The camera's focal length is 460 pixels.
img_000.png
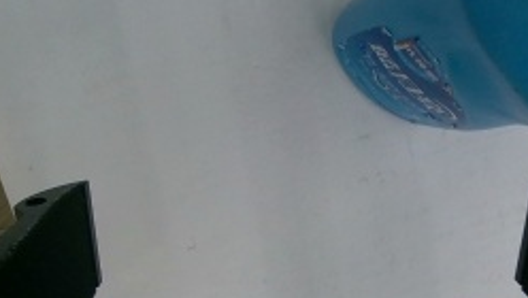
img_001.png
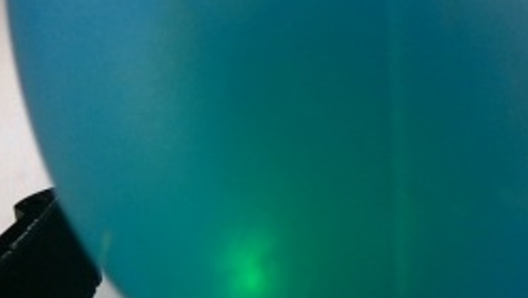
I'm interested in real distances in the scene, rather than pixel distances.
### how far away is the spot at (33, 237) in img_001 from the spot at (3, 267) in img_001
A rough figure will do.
1 centimetre

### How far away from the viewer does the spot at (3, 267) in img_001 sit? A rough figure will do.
7 centimetres

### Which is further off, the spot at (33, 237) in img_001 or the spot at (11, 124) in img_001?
the spot at (11, 124) in img_001

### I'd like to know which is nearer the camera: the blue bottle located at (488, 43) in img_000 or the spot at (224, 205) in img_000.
the blue bottle located at (488, 43) in img_000

